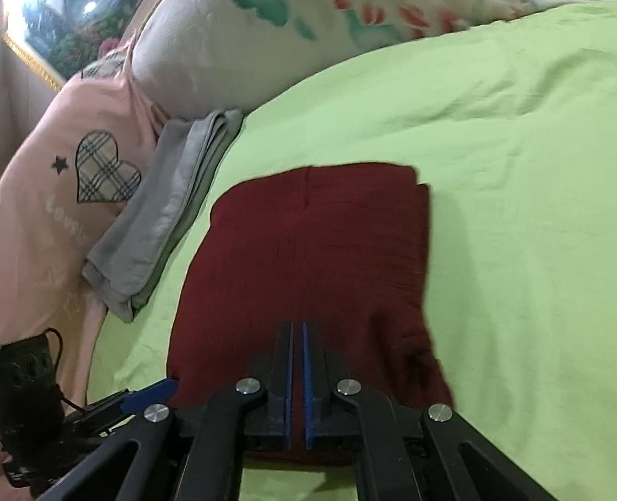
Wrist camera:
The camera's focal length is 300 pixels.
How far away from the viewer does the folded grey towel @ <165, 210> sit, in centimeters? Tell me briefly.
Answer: Seen from the camera, the folded grey towel @ <165, 210> lies at a depth of 52.2 cm.
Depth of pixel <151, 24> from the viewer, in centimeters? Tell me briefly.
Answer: Pixel <151, 24> lies at roughly 47.7 cm from the camera.
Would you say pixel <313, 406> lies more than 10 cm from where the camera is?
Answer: no
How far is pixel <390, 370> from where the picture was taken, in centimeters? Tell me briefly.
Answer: Pixel <390, 370> sits 14.4 cm from the camera.
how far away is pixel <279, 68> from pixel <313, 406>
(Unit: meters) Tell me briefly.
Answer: The actual distance between pixel <313, 406> and pixel <279, 68> is close to 0.576 m.
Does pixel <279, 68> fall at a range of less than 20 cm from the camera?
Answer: no
